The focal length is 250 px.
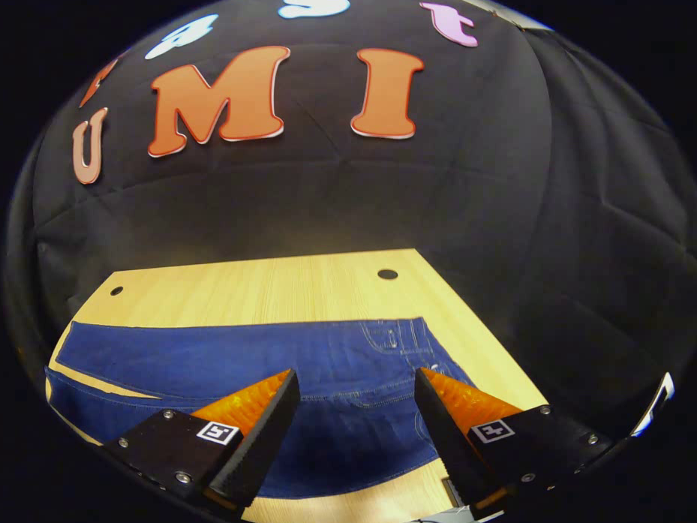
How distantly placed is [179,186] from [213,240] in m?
0.197

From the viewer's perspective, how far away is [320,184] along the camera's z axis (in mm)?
531

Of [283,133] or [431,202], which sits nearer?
[283,133]

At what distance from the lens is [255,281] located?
22.48 inches

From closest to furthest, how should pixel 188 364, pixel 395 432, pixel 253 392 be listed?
pixel 253 392
pixel 395 432
pixel 188 364

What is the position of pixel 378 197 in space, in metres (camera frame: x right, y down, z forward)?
(0.075, -0.182, 0.582)

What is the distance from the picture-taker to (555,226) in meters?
0.505

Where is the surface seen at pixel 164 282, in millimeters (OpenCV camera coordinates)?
(-535, 63, 548)

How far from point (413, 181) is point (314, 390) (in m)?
0.553

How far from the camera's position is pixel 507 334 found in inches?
27.99

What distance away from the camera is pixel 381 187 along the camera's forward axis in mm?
562

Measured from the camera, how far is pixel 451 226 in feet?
2.239

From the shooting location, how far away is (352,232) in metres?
0.647

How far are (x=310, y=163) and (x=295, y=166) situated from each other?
0.036m

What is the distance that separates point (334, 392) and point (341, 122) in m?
0.559

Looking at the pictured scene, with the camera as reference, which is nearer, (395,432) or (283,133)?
(395,432)

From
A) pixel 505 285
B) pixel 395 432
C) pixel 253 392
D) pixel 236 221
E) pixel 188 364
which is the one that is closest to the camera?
pixel 253 392

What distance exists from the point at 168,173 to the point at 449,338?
73.6 cm

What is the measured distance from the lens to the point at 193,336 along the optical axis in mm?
368

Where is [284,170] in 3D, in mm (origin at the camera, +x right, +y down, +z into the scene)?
(-143, -231, 491)

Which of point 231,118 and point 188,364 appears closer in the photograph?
point 188,364

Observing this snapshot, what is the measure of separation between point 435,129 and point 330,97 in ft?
0.842

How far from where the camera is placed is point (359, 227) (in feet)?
2.096
